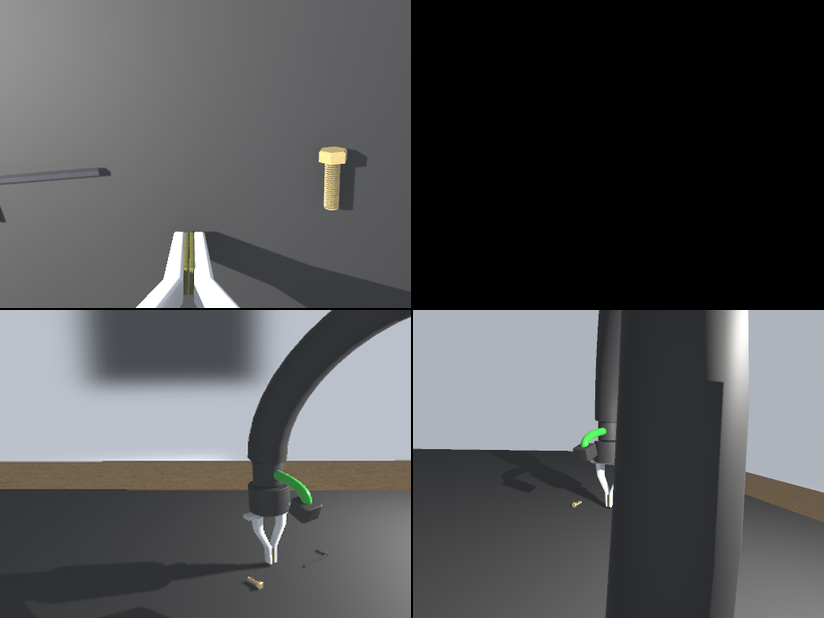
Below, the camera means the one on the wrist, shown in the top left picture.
<question>Estimate the distance from the camera to the bolt at <332, 174>.</question>
<answer>10.9 centimeters.</answer>
<question>Please give distance of the bolt at <332, 174> from the hex key at <24, 178>.</question>
<answer>13.6 centimeters.</answer>
<question>how far between the point at <55, 234> and the point at <46, 276></question>
<answer>2.9 centimeters.</answer>
<question>When you look at this picture and think about how far things are from the camera, which would you say is nearer, the point at <46, 276> or the hex key at <24, 178>?</question>
<answer>The hex key at <24, 178>.</answer>
